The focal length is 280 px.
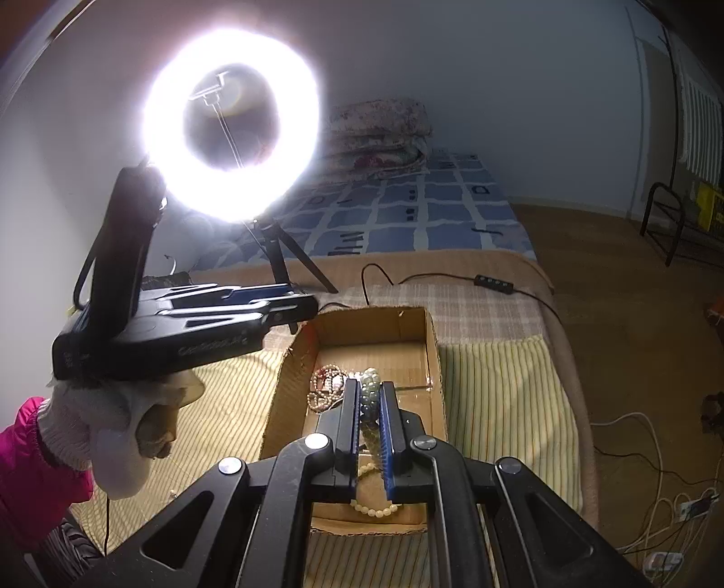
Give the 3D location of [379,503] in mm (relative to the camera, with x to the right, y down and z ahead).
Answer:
(17, 190, 235)

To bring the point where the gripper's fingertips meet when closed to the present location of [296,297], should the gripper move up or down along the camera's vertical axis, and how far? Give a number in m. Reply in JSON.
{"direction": "up", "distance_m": 0.048}

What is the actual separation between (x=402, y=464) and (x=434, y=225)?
68.3 centimetres

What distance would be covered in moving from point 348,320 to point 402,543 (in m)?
0.284

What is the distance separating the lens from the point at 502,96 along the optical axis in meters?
0.983

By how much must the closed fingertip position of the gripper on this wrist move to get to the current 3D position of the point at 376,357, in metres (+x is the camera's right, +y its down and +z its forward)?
(0.016, 0.022, 0.247)

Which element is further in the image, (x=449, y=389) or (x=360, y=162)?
(x=360, y=162)

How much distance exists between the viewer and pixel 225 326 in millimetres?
119

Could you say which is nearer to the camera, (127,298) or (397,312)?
(127,298)

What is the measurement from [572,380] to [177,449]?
0.581m

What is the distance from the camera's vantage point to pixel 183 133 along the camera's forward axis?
0.279m

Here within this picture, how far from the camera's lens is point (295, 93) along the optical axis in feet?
0.773

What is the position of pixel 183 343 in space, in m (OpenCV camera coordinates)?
(-0.079, 0.012, 0.104)

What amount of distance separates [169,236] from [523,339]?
38.43 inches

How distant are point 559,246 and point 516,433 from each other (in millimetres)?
1188

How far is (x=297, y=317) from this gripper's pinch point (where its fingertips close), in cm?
8.4

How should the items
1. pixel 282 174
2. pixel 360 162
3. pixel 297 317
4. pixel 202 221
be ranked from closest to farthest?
pixel 297 317 < pixel 282 174 < pixel 202 221 < pixel 360 162

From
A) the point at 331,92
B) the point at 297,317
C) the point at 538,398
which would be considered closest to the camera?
the point at 297,317

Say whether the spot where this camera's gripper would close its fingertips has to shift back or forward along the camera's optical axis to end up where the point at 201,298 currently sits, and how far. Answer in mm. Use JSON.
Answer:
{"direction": "forward", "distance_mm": 51}

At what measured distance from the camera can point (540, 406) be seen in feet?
0.882

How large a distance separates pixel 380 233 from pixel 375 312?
37.9cm

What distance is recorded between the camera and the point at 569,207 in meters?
1.303

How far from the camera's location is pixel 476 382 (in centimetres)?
31.7

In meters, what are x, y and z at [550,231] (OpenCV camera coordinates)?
(0.961, -0.427, 1.150)

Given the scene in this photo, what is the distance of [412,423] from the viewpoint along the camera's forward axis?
9.1 cm

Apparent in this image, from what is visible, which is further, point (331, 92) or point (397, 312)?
point (331, 92)

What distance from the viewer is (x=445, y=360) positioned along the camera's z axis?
0.353 meters
